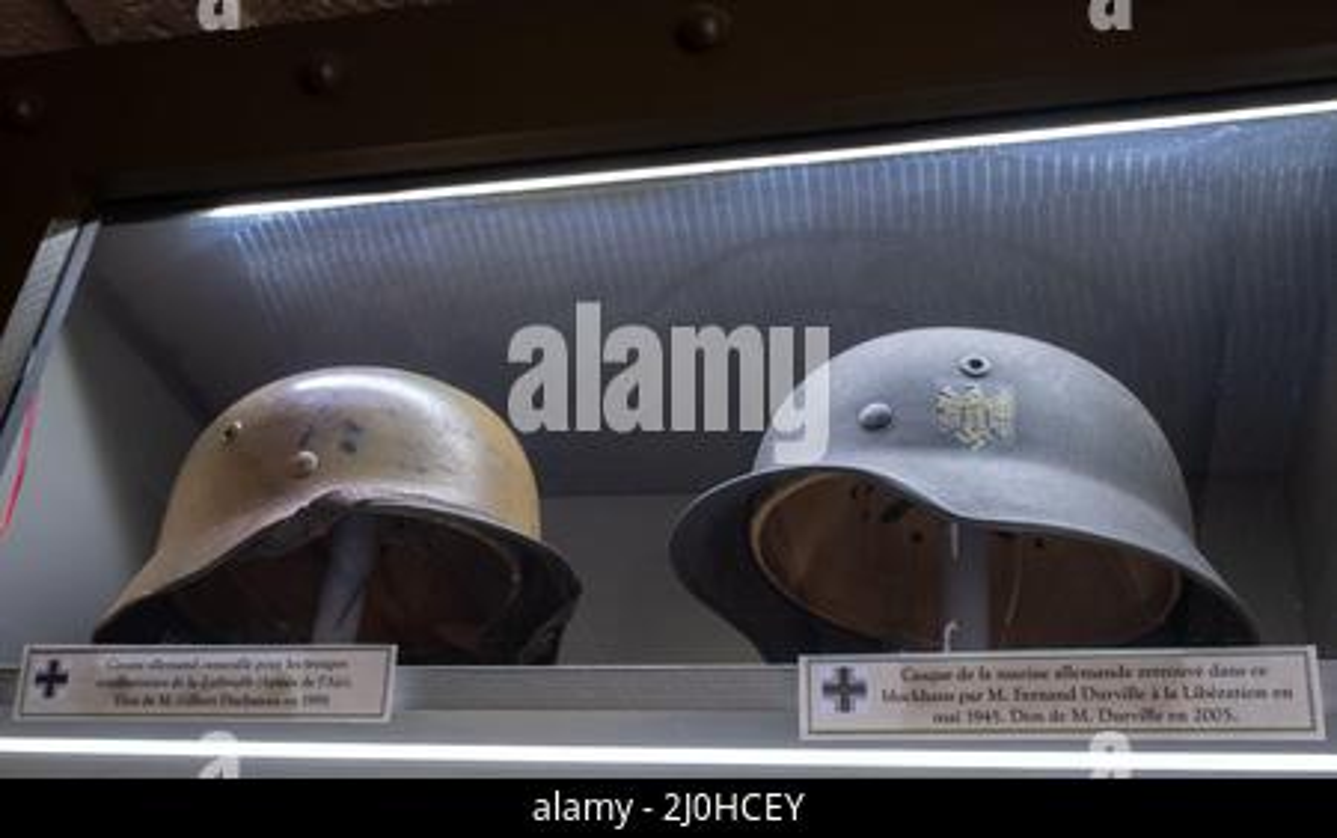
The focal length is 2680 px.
need distance the white label card at x=1068, y=696 to the museum placard at x=209, y=681
[A] 0.60 m [B] 0.38 m
-> [B]
Need depth of the grey steel helmet at x=958, y=509 from the camera.
[A] 1.31 m [B] 0.73 m [C] 2.36 m [D] 0.40 m
-> [A]
How far apart are the grey steel helmet at x=958, y=509 and point x=417, y=167 in real space, point to point?
[A] 0.17 m [B] 0.31 m
-> [B]
